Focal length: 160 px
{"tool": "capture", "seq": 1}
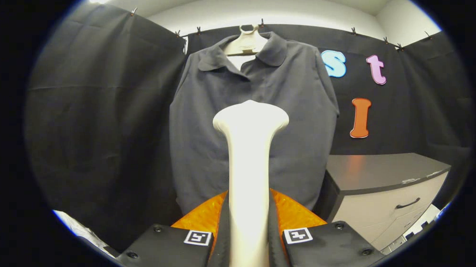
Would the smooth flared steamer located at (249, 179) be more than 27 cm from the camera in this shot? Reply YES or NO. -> NO
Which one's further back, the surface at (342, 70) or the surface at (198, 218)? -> I think the surface at (342, 70).
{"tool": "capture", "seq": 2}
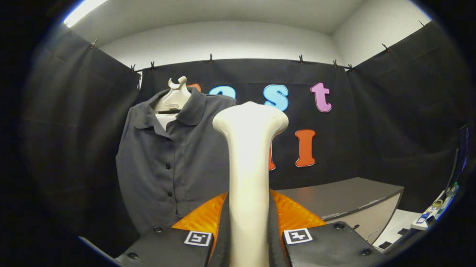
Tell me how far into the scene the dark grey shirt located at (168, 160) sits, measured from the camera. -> It's about 42.8 cm away.
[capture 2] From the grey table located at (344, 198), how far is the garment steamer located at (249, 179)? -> My estimate is 50.0 cm.
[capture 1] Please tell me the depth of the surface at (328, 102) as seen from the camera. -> 32.6 cm, roughly.
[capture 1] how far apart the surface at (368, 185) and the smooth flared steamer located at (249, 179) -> Just about 30.9 cm.
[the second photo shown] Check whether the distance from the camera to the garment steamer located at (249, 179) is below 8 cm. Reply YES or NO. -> NO
